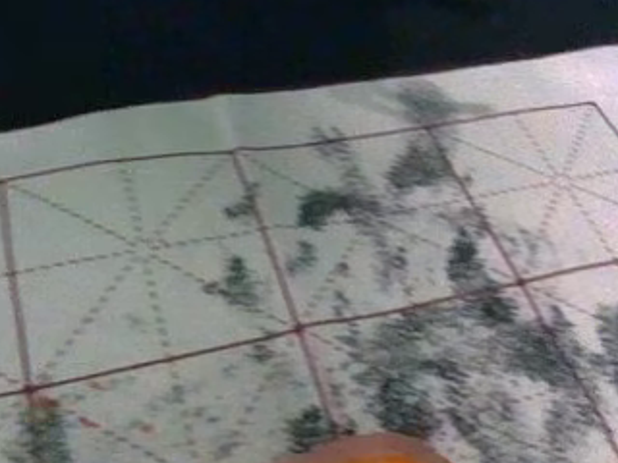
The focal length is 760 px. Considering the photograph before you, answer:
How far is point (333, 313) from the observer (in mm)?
297

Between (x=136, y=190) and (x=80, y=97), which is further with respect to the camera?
(x=80, y=97)

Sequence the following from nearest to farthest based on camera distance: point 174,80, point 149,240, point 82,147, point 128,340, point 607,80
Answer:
1. point 128,340
2. point 149,240
3. point 82,147
4. point 174,80
5. point 607,80

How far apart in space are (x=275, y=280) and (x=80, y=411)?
0.295 ft

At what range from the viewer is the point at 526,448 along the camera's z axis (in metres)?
0.27

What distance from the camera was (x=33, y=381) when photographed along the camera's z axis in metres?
0.27

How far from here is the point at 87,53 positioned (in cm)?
38.5

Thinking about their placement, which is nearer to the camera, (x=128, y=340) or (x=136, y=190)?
(x=128, y=340)

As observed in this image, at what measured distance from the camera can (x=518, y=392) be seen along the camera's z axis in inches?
11.07

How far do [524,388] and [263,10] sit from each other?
0.25 meters

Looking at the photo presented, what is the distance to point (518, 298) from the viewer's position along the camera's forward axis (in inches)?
12.27

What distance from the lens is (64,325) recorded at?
281 millimetres

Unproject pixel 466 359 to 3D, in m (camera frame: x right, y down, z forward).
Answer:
(0.061, 0.050, 0.289)

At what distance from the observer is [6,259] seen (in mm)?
298

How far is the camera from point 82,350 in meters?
0.28

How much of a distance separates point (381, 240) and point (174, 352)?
101mm

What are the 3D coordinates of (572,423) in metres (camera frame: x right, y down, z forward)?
(0.098, 0.071, 0.274)

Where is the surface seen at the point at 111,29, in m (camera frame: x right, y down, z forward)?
(-0.100, -0.102, 0.400)

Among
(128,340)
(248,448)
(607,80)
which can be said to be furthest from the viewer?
(607,80)

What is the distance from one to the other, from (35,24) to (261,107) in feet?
0.41

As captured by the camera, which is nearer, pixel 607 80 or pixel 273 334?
pixel 273 334

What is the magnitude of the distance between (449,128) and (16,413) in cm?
23.6

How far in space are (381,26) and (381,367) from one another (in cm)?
22.0
